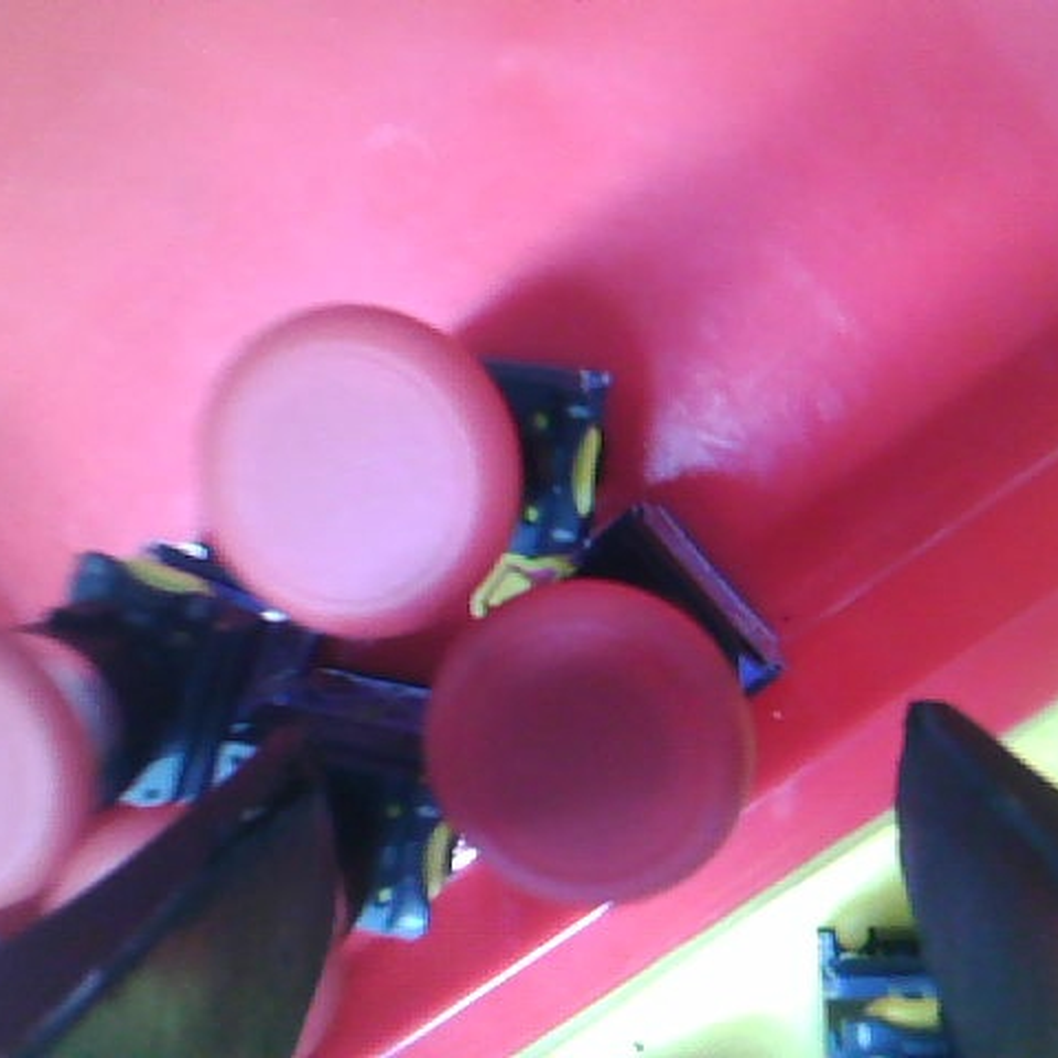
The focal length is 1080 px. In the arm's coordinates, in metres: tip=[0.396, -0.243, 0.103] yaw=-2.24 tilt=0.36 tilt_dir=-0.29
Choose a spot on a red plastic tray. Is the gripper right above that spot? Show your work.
Red plastic tray: at (940, 287)
Going straight down, the gripper lands at: (635, 787)
Offset right in the picture ≈ 0.044 m
Offset up in the picture ≈ 0.065 m
Picture right, in the arm's axes = (cos(yaw), sin(yaw)) = (cos(-2.24), sin(-2.24)) = (-0.620, -0.784)
Picture up, in the arm's axes = (-sin(yaw), cos(yaw)) = (0.784, -0.620)
Move = offset right × picture right + offset up × picture up = 0.044 × (-0.620, -0.784) + 0.065 × (0.784, -0.620) = (0.024, -0.075) m
New position = tip + move = (0.396, -0.243) + (0.024, -0.075) = (0.420, -0.318) m
Distance to move = √(0.024² + (-0.075)²) = 0.079 m
Lined up (within 0.02 m)? 0.079 ≥ 0.02, so no
